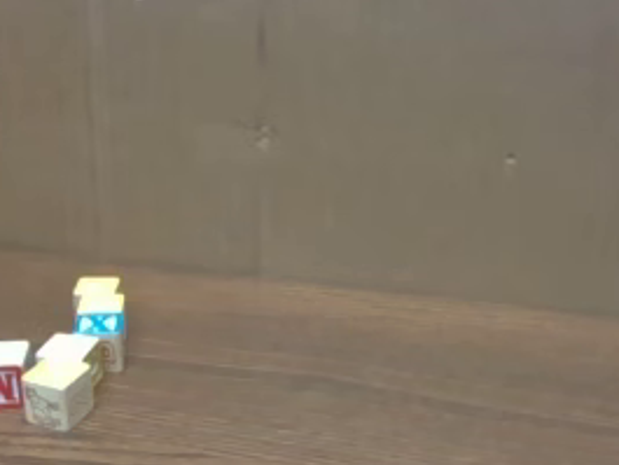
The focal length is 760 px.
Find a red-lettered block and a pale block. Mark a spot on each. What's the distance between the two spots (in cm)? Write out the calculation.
Red-lettered block: at (1, 361), depth ≈ 45.4 cm
Pale block: at (57, 382), depth ≈ 43.4 cm
Offset in the image plane ≈ 4.1 cm
Depth offset = 45.4 − 43.4 = 2.0 cm
Distance = √(offset in the image plane² + depth offset²) = √(4.1² + 2.0²) = 4.6 cm
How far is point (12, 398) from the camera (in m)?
0.459
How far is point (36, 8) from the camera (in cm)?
61.0
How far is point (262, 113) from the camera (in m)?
0.601
